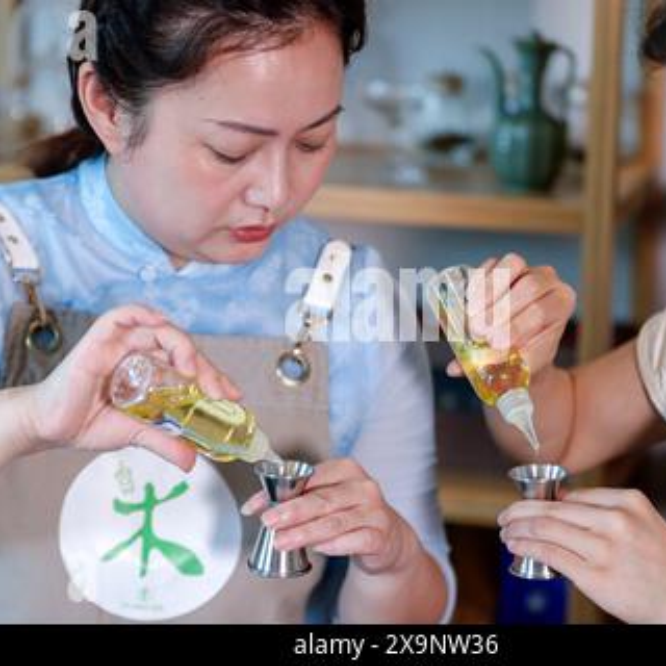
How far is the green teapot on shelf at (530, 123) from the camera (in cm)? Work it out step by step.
Edges: (526, 34), (540, 192)
Actual span ~ 24.6 cm
Apparent span = sqrt((540 - 526)**2 + (192 - 34)**2) = 159 px
Focal length ~ 1650 px
Depth = focal length * actual span / apparent span = 1650 * 24.6 / 159 = 255.3 cm
